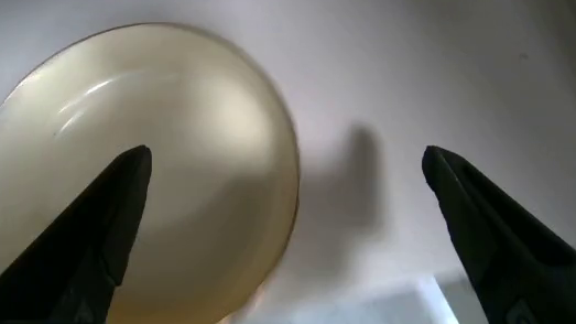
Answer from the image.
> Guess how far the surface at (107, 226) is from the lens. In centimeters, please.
Roughly 8.3 centimetres.
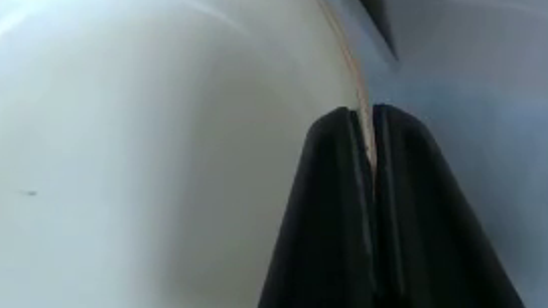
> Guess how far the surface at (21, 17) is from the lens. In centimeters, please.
Roughly 16.8 centimetres.
